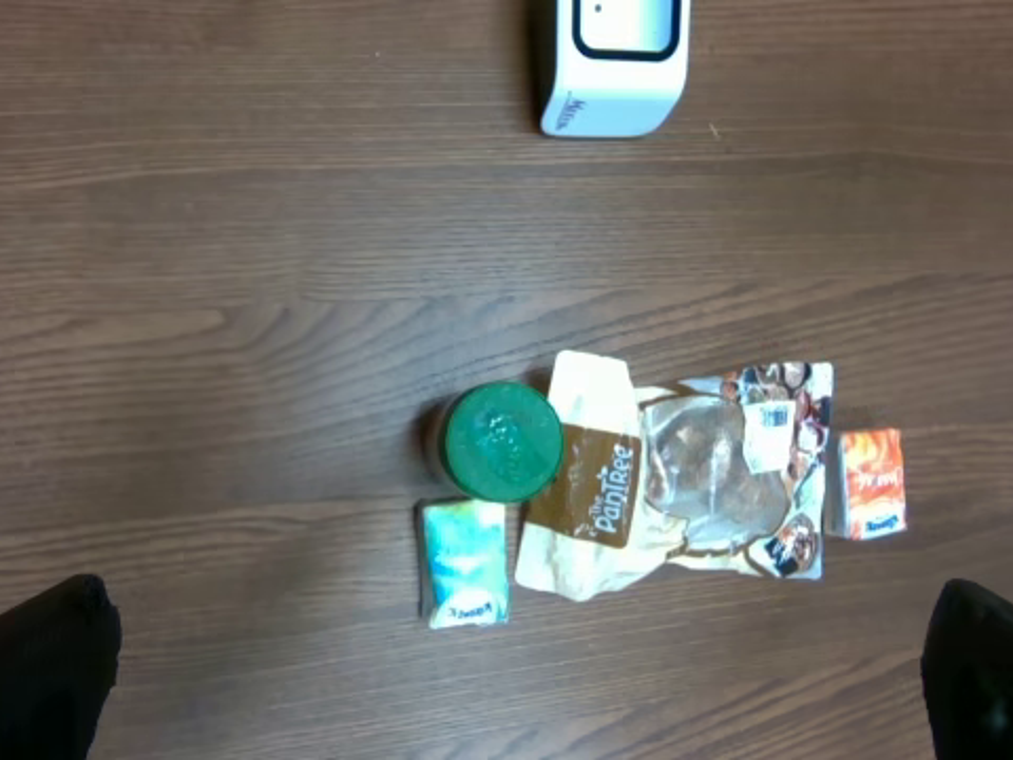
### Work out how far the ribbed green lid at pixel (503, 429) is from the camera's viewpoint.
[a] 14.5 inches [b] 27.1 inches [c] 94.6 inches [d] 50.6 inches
a

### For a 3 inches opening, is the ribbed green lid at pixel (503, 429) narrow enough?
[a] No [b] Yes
b

